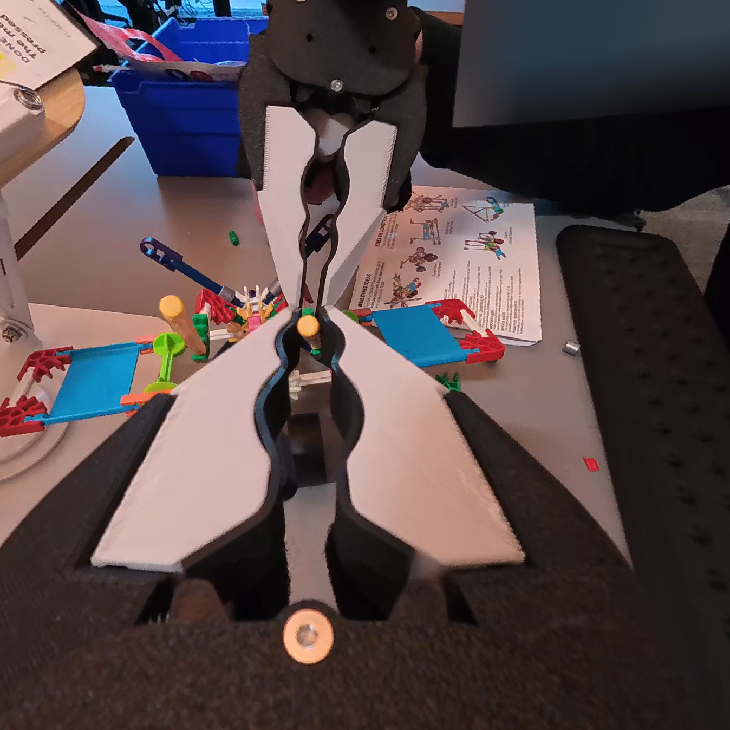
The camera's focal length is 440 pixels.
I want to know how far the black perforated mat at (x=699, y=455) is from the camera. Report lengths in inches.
11.0 in.
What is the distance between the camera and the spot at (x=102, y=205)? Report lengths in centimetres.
44.0 cm.
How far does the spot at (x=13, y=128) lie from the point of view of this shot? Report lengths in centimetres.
18.3 cm.
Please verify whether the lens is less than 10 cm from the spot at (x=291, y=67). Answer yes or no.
No.
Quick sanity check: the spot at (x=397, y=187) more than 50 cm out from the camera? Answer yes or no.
No.
